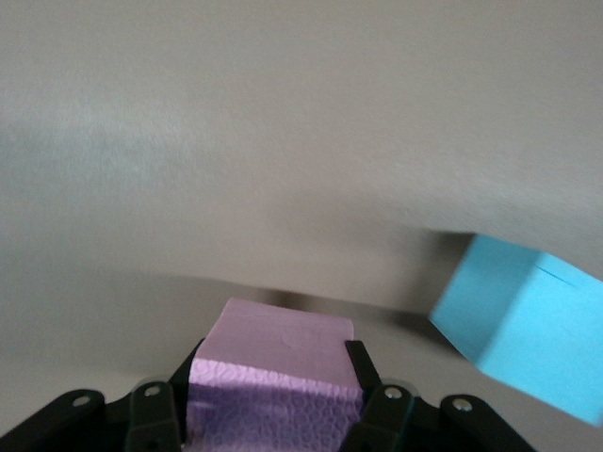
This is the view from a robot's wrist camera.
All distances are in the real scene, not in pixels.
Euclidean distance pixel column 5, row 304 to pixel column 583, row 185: 35 cm.
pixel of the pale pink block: column 276, row 373
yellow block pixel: Not found.
